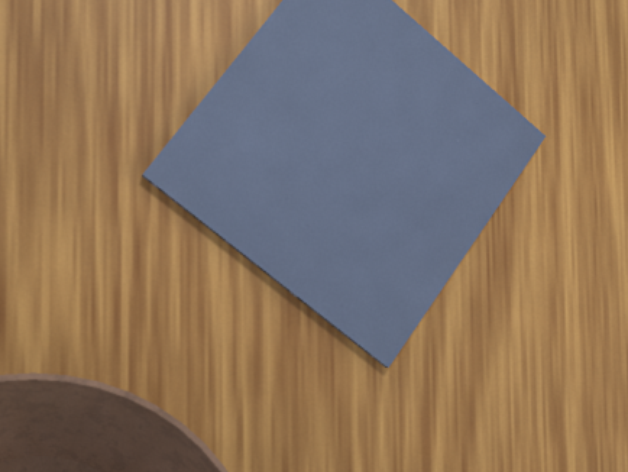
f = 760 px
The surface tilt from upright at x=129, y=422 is 32°.
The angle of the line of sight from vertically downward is 18°.
